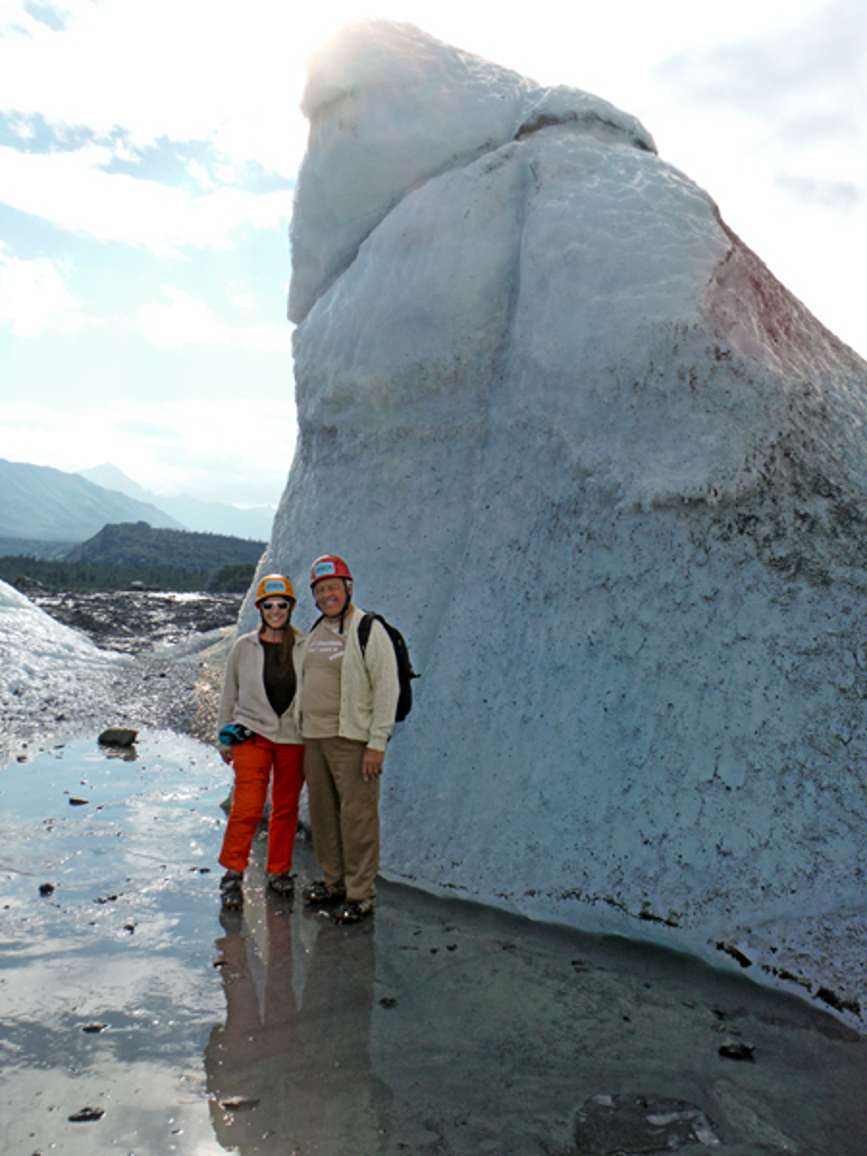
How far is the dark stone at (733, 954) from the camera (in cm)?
349.0
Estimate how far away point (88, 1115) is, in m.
2.49
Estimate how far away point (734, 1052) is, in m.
2.89
